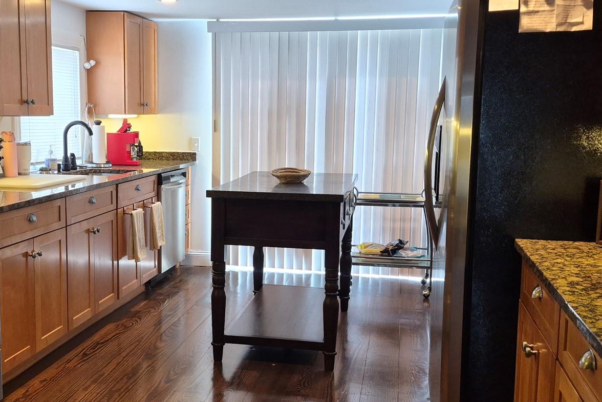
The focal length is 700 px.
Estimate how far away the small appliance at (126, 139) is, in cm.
584.3
